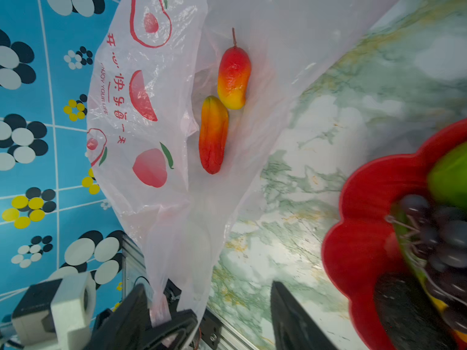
Q1. The arm must reach the avocado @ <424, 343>, starting from the orange-red oblong fruit @ <214, 112>; which direction across the image is that, right or left?
1) left
2) right
A1. 2

Q2. If the camera pans left, does the avocado leave the frame earlier or later than whatever is at the centre right now?
1) later
2) earlier
A2. 2

Q3. If the photo were a map with north at the top, would the avocado be north of the orange-red oblong fruit @ <214, 112>?
1) yes
2) no
A3. 2

Q4. Assuming grippers parked at each side edge of the image and the closer one picks things up, will the right gripper pick up the red dish @ <361, 254>?
1) yes
2) no
A4. 1

